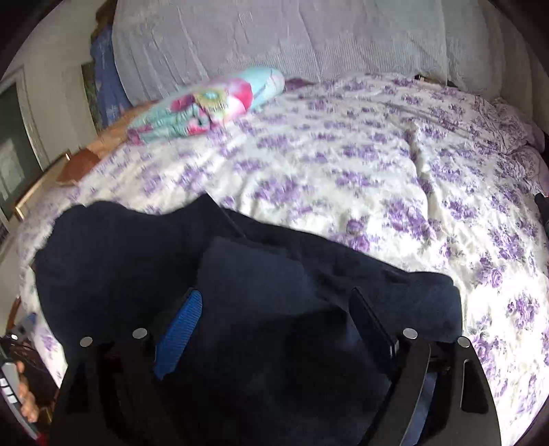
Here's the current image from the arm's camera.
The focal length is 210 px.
Prompt: Of the two, point column 175, row 177 and point column 338, row 193, which one is farther back?
Response: Point column 175, row 177.

Prompt: How distant is point column 161, row 135 from point column 338, row 97?
Response: 535 mm.

Prompt: Which is the more faraway one, point column 232, row 172 or point column 338, row 97?
Response: Point column 338, row 97.

Prompt: distance from camera to point column 412, row 154?
Response: 303 mm.

